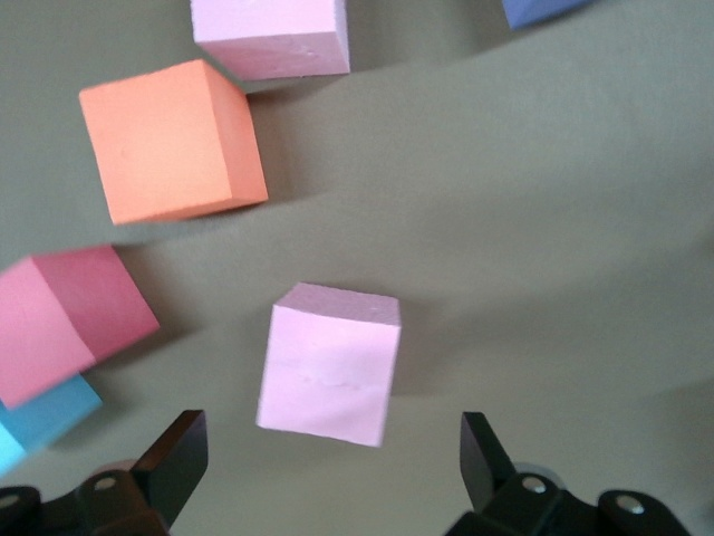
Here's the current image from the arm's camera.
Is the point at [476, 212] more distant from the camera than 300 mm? No
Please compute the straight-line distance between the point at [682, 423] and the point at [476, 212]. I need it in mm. Looks like 180 mm.
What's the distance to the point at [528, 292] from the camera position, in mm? Depth: 253 mm.
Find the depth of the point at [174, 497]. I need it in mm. I'd estimate 125 mm.
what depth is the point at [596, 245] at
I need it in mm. I'd say 247 mm.
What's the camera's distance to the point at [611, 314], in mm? I'd say 252 mm.
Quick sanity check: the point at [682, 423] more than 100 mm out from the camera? Yes
